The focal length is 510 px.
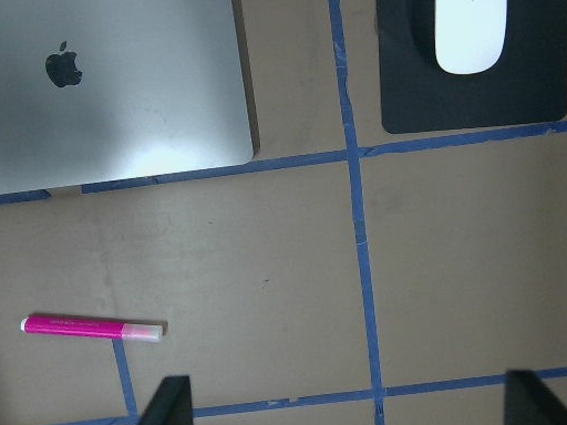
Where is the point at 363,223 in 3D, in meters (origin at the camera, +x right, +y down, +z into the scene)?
(0.075, 0.010, 0.474)

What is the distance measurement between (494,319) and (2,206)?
478mm

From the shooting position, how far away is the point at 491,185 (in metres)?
0.460

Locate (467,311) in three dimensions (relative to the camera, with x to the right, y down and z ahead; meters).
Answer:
(0.178, 0.096, 0.488)

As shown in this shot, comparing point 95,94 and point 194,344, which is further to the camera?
point 194,344

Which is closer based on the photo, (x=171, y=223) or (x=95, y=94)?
(x=95, y=94)

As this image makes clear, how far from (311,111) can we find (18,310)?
34.3 centimetres

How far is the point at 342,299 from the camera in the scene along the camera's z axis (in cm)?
49.2

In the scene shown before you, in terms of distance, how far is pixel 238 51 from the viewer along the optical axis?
441mm

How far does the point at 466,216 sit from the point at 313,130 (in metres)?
0.163

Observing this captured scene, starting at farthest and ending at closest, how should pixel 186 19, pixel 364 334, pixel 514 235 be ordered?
pixel 364 334 → pixel 514 235 → pixel 186 19

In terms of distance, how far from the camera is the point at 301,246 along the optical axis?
19.00 inches

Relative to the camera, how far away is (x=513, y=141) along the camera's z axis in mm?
450

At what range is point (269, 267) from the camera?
48.9cm

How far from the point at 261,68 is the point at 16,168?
0.240 m

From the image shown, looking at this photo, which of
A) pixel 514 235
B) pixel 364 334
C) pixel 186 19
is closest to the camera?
pixel 186 19

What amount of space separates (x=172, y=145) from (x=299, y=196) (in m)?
0.123

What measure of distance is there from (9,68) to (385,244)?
369mm

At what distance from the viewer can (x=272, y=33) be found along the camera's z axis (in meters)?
0.441

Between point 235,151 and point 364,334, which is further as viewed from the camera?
point 364,334

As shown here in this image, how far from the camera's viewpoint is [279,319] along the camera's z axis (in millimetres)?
500

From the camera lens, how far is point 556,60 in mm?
432

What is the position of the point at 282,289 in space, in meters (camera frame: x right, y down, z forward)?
(0.000, 0.074, 0.493)
